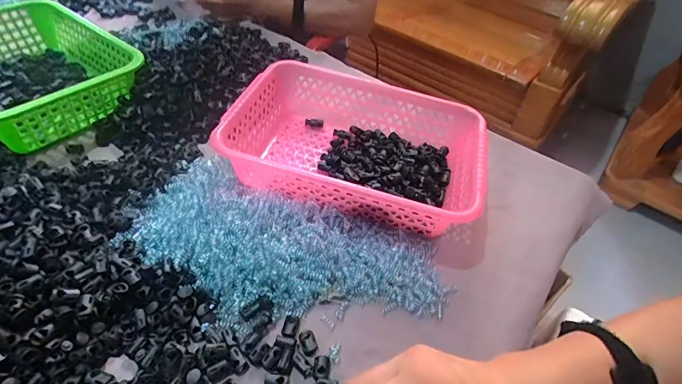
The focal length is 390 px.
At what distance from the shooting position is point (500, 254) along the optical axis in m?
0.471

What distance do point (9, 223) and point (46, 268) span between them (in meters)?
0.061

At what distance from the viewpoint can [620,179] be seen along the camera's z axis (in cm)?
129.4

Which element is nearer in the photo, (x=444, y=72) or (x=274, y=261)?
(x=274, y=261)

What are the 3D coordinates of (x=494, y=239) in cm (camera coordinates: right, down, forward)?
(19.0, 5.8, 48.8)

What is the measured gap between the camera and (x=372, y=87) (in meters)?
0.555

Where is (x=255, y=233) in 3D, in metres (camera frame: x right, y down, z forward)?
(-0.089, 0.043, 0.408)

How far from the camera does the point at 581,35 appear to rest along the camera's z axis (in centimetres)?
109.4

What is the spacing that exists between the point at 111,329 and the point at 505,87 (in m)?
1.251

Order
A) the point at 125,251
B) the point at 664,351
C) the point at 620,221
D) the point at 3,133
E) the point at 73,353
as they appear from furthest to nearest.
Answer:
1. the point at 620,221
2. the point at 3,133
3. the point at 125,251
4. the point at 73,353
5. the point at 664,351

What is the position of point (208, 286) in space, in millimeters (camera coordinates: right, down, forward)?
(-130, 93, 385)

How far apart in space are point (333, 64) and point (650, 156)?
1.052m

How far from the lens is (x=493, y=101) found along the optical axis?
52.91 inches

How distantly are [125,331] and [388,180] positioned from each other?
0.313 metres

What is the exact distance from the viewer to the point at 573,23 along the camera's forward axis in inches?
40.18

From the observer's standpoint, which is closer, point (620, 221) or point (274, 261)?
point (274, 261)

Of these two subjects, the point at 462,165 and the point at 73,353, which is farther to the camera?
the point at 462,165

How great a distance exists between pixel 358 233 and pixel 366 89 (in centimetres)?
22.1

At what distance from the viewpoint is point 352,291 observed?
40.6 cm

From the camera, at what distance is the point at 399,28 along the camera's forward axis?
172.0 cm

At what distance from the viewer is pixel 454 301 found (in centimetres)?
41.2

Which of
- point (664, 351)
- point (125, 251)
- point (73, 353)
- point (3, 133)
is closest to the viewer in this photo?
point (664, 351)

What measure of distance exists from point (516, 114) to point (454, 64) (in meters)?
0.275
